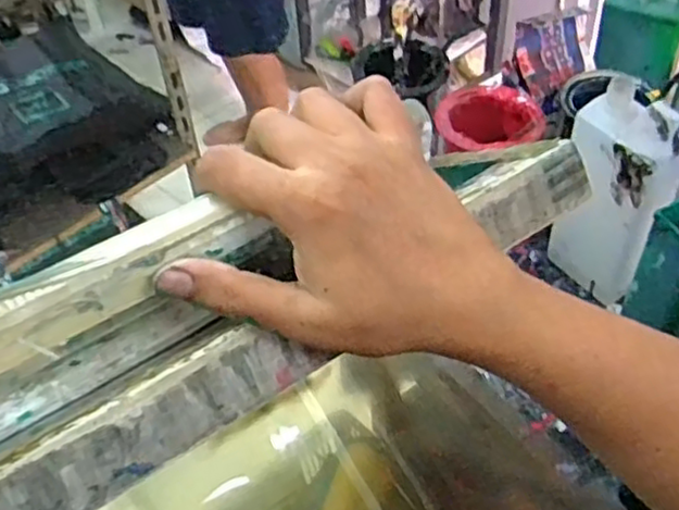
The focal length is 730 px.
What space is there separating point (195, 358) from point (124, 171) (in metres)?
1.284

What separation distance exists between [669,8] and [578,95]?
0.432ft

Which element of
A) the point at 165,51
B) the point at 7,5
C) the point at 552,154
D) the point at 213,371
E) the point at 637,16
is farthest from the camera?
the point at 165,51

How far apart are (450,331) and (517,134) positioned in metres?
0.464

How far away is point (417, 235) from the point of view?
1.068 ft

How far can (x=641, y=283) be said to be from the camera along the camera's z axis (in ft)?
1.998

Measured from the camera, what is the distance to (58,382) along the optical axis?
1.096 ft

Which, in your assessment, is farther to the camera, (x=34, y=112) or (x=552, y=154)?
(x=34, y=112)

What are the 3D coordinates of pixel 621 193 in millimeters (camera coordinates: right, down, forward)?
(257, -56, 635)

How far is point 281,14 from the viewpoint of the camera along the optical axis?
1925mm

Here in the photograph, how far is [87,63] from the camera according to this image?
5.922ft

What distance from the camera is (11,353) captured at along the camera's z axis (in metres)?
0.303

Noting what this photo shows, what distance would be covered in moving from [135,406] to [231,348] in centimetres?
4.6

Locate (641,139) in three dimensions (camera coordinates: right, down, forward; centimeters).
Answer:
(26.1, -9.9, 60.3)

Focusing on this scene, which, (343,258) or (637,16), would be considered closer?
(343,258)

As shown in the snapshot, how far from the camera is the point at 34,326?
30.4cm

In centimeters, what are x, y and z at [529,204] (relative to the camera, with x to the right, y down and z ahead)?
(10.7, -2.7, 39.6)

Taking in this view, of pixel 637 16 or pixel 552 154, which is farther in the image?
pixel 637 16

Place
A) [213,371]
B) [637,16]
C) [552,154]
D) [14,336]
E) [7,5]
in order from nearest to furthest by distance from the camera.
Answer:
[14,336], [213,371], [552,154], [637,16], [7,5]

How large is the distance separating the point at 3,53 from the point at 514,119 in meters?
1.449

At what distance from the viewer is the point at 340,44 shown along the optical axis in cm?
217.5

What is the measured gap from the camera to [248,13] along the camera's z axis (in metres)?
1.895

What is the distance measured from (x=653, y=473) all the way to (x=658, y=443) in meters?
0.024
